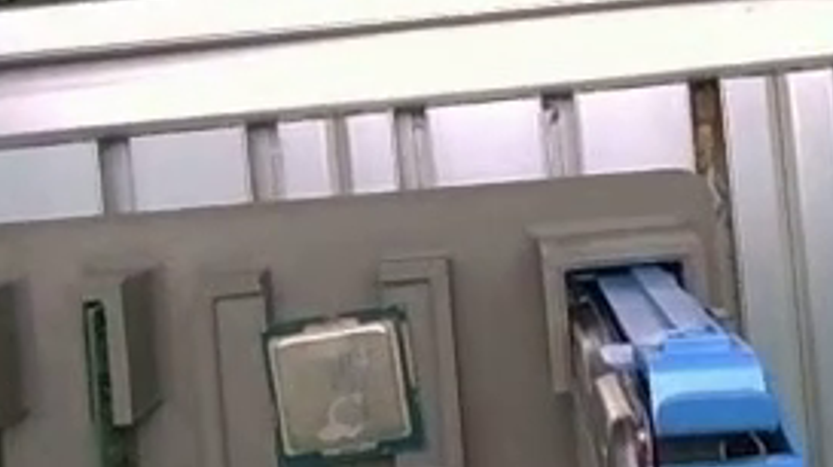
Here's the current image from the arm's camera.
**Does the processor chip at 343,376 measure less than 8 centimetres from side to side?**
yes

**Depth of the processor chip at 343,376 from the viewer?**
0.302 metres or so.

